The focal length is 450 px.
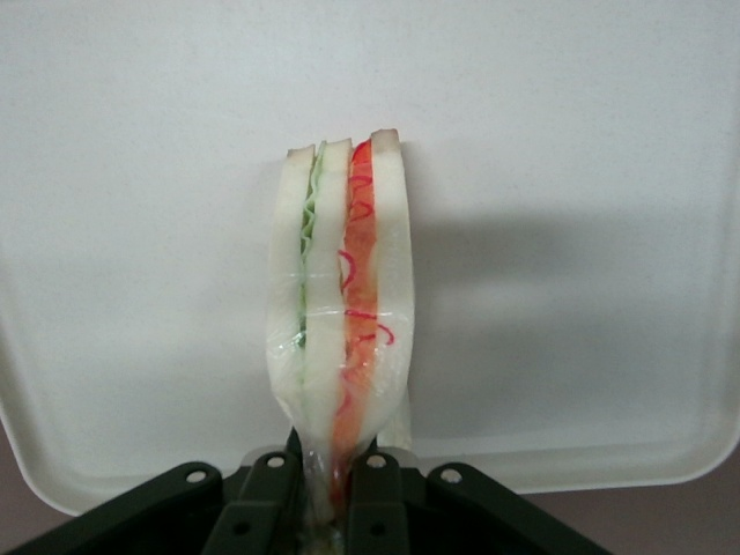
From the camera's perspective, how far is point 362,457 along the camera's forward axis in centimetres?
12.0

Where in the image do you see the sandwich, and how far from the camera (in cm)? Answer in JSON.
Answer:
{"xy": [341, 313], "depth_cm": 15.2}

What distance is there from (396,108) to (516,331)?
12.1cm

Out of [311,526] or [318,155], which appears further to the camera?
[318,155]

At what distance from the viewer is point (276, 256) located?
6.62 inches

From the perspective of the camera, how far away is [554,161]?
0.200 metres

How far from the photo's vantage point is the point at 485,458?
24.4 cm

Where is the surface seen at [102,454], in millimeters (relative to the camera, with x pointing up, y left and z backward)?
(-97, 153, -251)

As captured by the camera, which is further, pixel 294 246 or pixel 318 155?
pixel 318 155

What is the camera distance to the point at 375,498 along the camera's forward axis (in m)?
0.099

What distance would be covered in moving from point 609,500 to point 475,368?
0.114 metres

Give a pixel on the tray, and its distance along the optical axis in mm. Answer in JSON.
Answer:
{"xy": [601, 174], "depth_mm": 201}

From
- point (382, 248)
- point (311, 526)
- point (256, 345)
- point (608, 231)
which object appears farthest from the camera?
point (256, 345)

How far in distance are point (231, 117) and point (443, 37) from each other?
9.8 cm

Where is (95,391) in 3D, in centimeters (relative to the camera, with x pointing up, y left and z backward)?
(-5.8, 15.0, -24.0)

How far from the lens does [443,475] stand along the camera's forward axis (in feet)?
0.357

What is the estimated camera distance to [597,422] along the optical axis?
237mm

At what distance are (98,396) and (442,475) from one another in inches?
8.32

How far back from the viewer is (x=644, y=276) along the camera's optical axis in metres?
0.214
